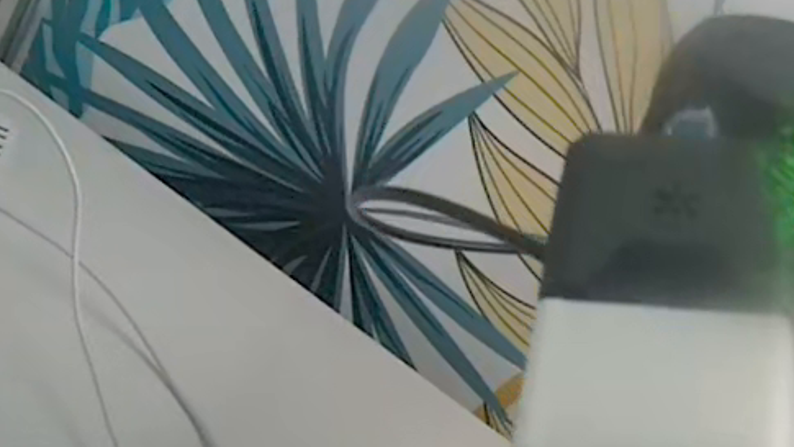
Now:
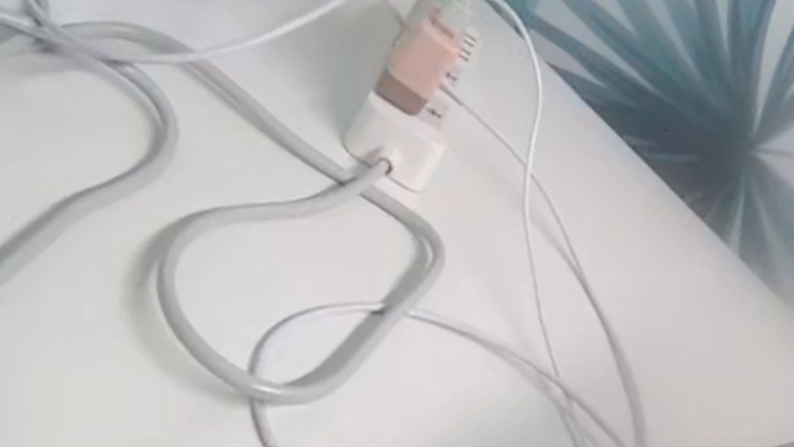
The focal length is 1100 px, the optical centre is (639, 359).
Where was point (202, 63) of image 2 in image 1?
out of view
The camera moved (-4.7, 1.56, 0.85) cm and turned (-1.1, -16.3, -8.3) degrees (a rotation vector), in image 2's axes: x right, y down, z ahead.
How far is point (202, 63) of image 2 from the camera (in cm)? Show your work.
Match in image 1: out of view, so can't triangulate
Depth ≈ 56.8 cm
